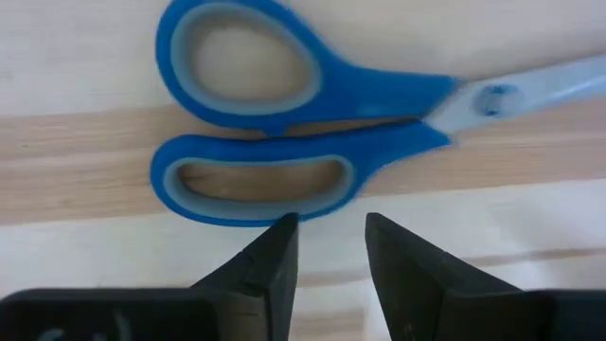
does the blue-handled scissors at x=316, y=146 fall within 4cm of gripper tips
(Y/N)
Y

